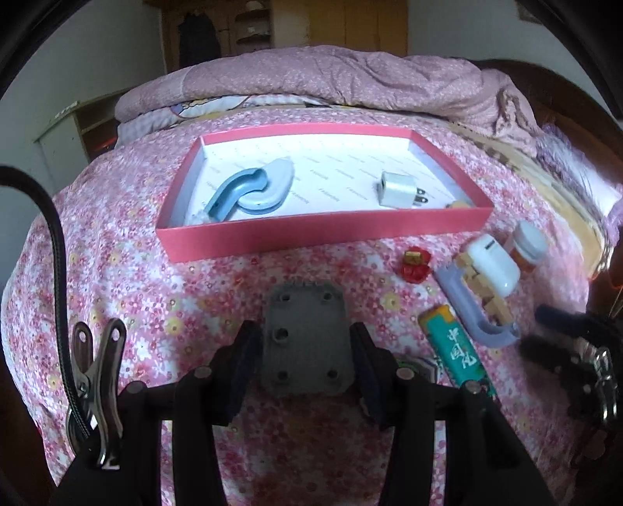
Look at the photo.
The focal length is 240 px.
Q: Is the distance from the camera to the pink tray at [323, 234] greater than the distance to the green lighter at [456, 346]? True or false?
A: true
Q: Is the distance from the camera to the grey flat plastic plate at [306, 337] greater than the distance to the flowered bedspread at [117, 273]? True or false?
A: false
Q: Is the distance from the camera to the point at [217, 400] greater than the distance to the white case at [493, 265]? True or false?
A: false
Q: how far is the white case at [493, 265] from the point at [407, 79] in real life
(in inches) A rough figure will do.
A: Close to 28 inches.
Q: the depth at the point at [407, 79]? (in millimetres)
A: About 512 millimetres.
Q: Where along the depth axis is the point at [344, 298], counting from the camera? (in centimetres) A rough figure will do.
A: Approximately 14 centimetres.
